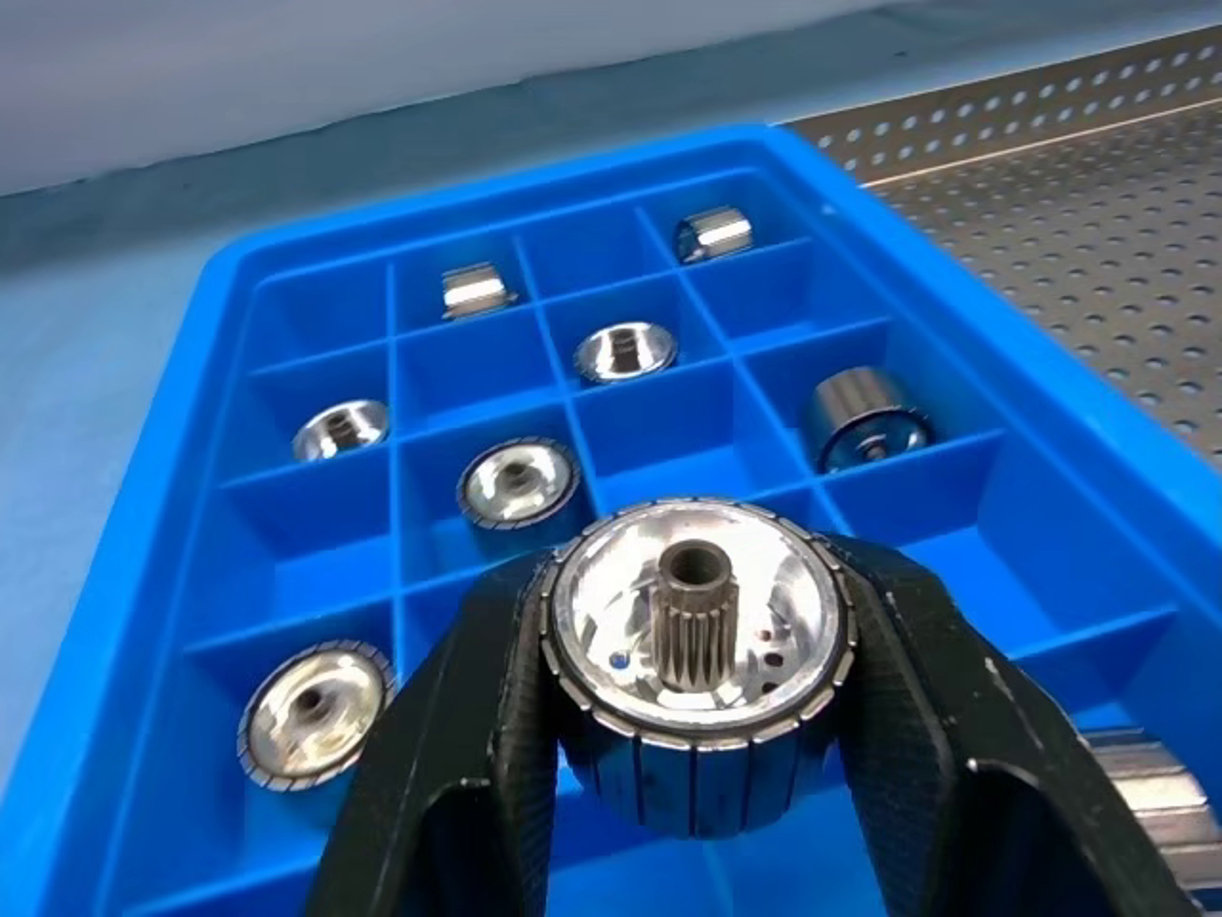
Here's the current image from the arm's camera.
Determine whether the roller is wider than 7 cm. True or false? False.
